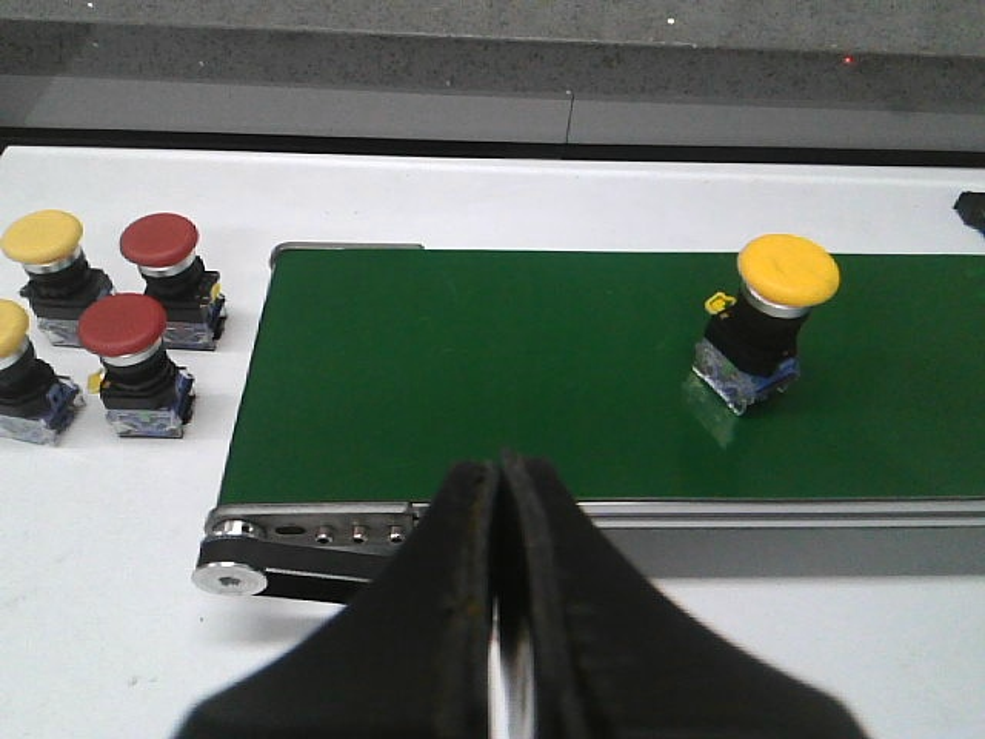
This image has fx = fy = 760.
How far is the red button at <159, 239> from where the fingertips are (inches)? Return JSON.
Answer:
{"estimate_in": 13.1}
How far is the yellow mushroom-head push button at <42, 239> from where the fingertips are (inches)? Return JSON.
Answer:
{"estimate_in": 14.2}
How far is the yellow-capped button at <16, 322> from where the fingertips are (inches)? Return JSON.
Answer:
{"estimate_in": 12.6}
